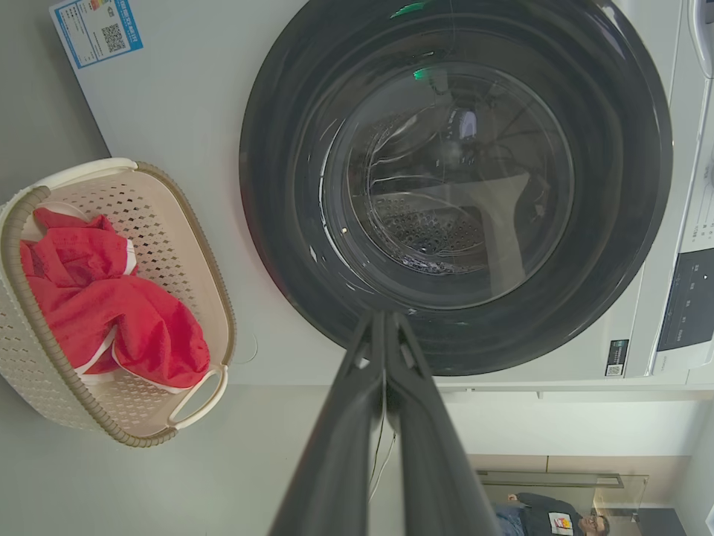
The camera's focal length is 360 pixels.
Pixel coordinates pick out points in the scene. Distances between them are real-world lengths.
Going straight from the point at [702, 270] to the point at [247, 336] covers 60 cm.
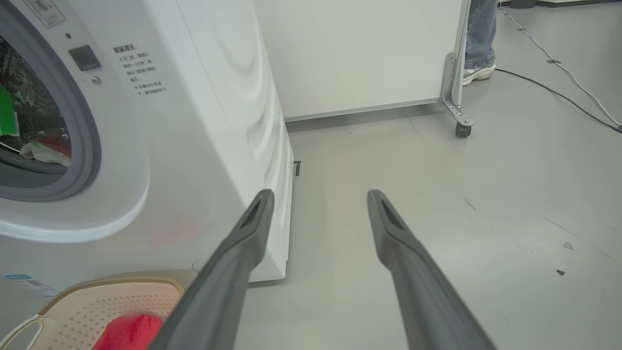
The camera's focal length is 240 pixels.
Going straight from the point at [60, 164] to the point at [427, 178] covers 77 cm.
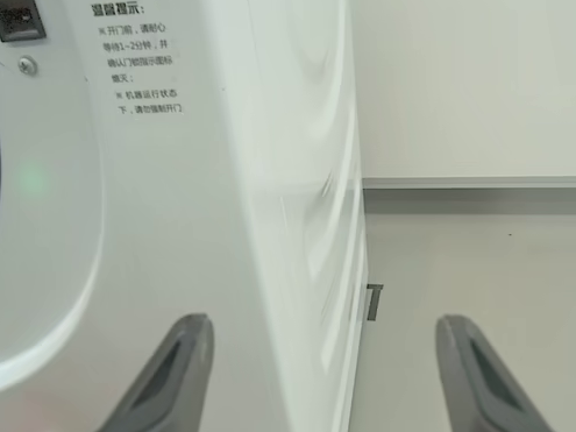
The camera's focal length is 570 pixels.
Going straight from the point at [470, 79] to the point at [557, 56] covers 11 cm.
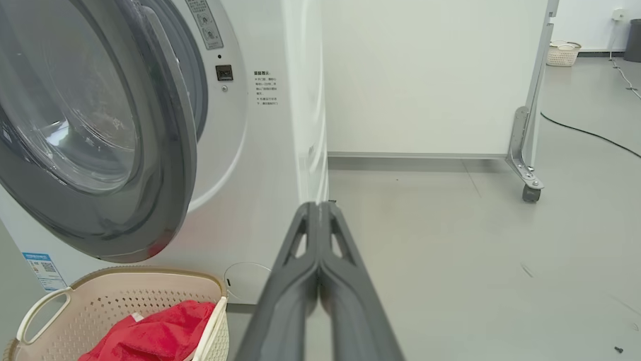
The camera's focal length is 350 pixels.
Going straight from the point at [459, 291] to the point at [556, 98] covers 166 cm.
